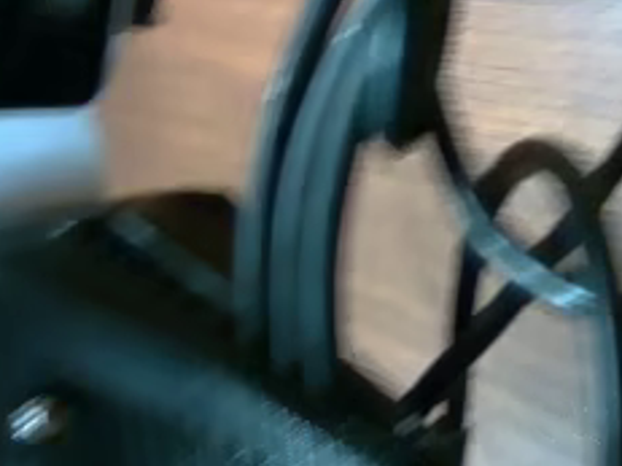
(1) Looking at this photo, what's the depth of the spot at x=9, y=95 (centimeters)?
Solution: roughly 15.6 centimeters
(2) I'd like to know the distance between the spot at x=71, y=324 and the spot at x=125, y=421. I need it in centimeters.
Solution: roughly 1.7 centimeters
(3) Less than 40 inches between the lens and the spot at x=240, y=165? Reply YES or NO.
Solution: YES
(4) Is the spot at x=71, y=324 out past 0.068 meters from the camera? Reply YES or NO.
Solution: YES
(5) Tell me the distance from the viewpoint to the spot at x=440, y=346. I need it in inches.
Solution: roughly 13.0 inches
